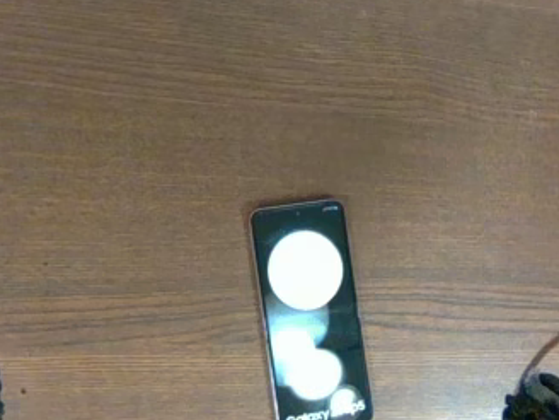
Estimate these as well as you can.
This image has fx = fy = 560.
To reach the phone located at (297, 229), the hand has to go right.
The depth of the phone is 40cm.
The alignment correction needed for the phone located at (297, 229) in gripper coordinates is 2cm to the right and 12cm down.
